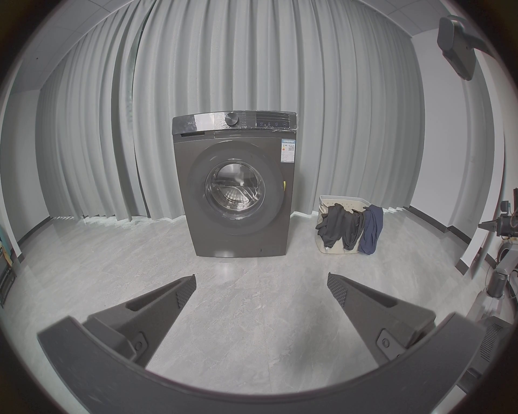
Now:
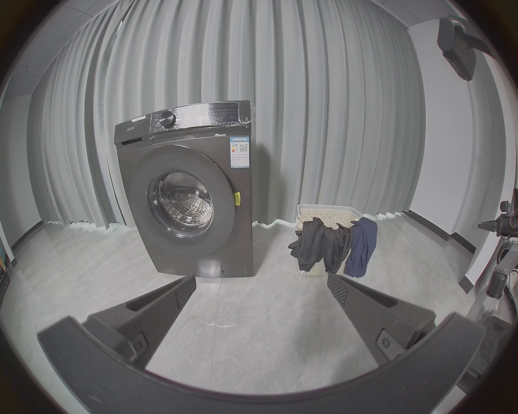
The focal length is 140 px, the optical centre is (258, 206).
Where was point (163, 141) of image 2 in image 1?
[226, 137]
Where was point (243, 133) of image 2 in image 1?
[291, 137]
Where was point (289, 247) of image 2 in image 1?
[316, 227]
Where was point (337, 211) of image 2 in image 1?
[350, 202]
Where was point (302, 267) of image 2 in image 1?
[326, 243]
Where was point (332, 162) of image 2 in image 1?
[343, 161]
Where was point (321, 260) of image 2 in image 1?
[340, 239]
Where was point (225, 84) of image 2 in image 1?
[255, 90]
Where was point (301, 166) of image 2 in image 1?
[318, 164]
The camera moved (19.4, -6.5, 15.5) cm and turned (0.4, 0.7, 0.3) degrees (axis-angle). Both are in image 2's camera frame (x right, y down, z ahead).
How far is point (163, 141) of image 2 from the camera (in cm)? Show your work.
Same point in image 1: (226, 137)
Lens distortion: too large to triangulate
Depth: about 42.6 cm
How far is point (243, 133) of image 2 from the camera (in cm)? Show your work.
Same point in image 1: (291, 137)
Lens distortion: too large to triangulate
Depth: about 44.4 cm
